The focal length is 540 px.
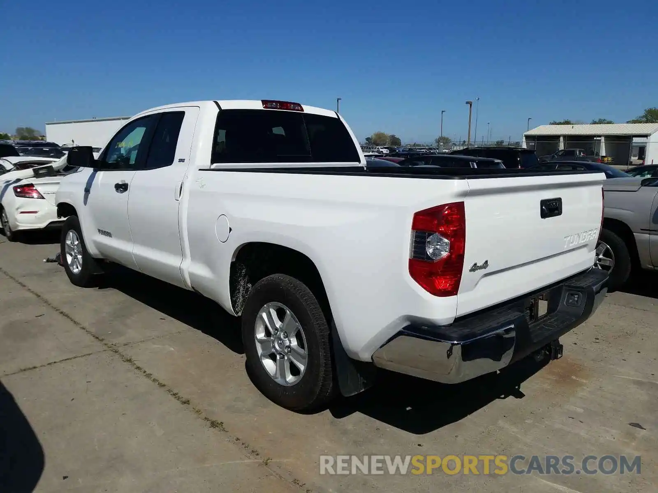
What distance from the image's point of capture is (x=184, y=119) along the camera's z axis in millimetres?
4434

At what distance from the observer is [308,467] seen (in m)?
3.04

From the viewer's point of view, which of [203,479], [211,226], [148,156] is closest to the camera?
[203,479]

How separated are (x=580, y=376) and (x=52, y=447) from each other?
3.71 meters

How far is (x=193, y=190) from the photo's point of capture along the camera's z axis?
13.3ft

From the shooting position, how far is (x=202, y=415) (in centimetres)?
357

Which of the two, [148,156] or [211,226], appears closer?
[211,226]

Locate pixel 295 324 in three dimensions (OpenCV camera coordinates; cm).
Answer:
(-21, 49, 342)

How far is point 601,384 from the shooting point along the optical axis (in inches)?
160

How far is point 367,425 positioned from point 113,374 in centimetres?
202

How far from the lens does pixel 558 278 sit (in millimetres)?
3467

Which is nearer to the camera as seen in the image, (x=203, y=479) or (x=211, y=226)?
(x=203, y=479)

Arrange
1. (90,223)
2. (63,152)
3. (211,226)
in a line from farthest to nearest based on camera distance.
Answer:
(63,152) → (90,223) → (211,226)

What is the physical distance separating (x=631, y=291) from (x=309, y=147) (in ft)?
14.8

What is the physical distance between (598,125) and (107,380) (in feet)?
222

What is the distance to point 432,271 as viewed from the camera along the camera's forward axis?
2.66 meters

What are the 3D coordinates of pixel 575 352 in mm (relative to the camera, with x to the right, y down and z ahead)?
(2125, 918, 4703)

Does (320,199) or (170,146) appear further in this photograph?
(170,146)

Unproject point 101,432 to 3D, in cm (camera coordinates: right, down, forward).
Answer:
(-140, 114, 335)

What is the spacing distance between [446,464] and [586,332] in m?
2.84

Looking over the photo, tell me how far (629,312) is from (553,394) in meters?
2.53

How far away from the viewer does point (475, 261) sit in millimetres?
2746

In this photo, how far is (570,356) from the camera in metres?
4.61
